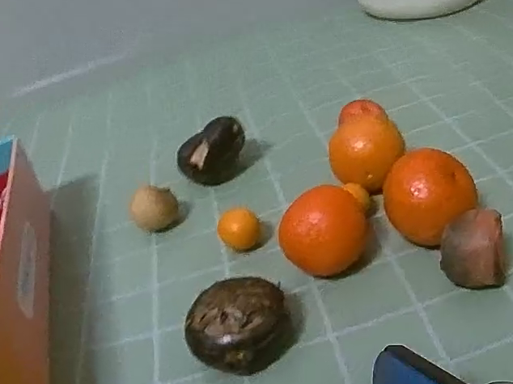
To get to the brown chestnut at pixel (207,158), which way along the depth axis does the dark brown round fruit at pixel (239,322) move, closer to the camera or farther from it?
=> farther
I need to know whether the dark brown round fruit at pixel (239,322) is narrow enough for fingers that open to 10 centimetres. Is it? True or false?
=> true
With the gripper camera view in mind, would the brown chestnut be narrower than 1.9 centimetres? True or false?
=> false
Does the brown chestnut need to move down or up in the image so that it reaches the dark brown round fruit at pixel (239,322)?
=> down
